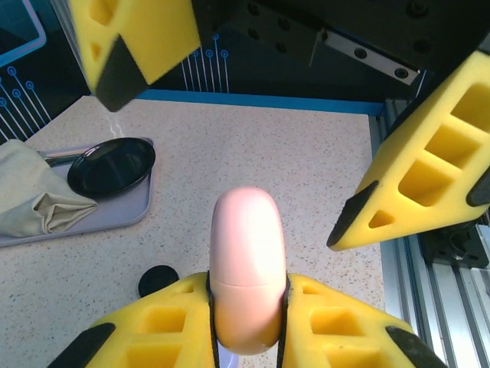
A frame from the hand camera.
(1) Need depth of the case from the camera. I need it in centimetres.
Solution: Depth: 7.3cm.
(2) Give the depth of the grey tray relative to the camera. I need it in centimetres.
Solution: It's about 44.6cm away.
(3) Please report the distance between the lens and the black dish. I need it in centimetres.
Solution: About 52.6cm from the camera.
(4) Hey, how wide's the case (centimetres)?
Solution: I'd estimate 2.0cm.
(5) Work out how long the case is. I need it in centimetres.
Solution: Roughly 4.5cm at its longest.
